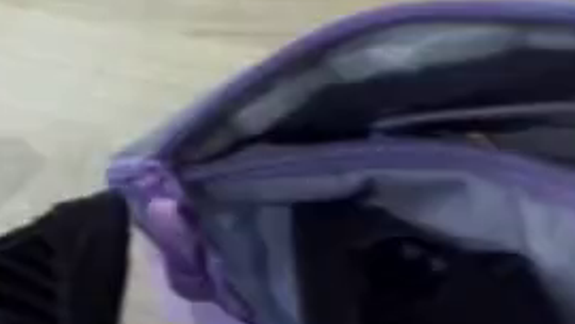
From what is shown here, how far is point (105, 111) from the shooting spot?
32.2cm

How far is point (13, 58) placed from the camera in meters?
0.354

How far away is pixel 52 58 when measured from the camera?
343 mm

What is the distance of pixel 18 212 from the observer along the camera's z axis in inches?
13.11

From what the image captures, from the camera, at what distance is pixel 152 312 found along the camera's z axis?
0.291m

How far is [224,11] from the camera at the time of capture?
0.305m

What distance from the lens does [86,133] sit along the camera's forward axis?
1.064ft
